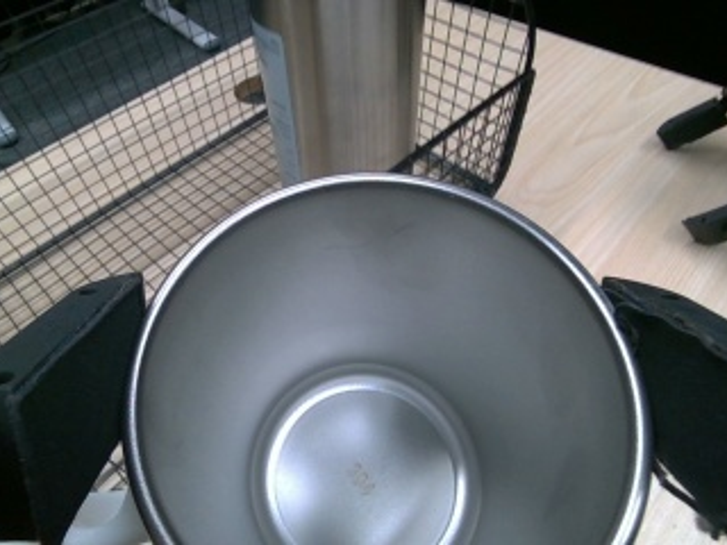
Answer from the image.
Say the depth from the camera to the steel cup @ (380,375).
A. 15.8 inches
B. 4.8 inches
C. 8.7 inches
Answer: B
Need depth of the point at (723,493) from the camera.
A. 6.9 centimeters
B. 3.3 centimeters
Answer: A
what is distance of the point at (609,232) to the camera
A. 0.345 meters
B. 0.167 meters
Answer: A
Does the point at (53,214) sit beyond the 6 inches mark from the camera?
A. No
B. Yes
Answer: B
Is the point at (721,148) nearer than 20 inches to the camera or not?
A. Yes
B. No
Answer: A
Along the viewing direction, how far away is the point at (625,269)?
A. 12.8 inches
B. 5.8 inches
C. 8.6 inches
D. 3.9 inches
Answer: A
